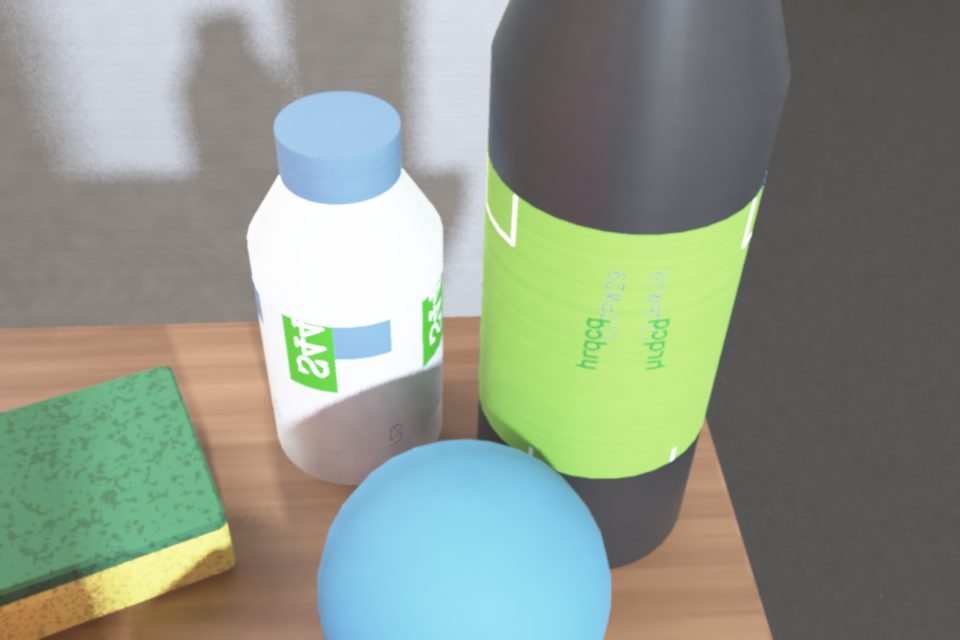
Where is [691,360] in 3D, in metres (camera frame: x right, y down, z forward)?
(0.048, 0.009, 0.234)

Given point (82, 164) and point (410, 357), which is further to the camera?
point (82, 164)

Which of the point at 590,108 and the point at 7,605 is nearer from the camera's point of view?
the point at 590,108

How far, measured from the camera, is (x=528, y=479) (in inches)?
8.82

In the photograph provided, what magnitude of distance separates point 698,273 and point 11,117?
22.08 inches

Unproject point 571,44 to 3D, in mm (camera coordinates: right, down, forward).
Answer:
(16, -49, 187)

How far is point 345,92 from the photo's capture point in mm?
259

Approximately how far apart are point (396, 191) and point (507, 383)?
0.05 m

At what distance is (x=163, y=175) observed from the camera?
0.68m

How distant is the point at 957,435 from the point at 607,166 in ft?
5.04

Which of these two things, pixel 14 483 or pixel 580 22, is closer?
pixel 580 22

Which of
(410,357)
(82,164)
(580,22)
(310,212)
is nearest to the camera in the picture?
(580,22)

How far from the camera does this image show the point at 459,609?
0.674 ft

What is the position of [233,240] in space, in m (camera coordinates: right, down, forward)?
(-0.171, -0.055, 0.724)

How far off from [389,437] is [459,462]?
6.9 centimetres

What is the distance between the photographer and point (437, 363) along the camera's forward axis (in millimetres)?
292

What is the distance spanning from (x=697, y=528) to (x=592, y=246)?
0.391ft

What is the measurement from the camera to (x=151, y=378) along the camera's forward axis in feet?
0.97

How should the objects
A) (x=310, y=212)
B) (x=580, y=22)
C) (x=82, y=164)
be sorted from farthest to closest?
(x=82, y=164)
(x=310, y=212)
(x=580, y=22)

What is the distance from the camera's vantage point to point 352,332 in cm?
26.0

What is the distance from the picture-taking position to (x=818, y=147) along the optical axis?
211.9 cm

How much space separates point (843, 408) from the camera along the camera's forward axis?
1586 mm

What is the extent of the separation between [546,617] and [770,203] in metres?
1.86
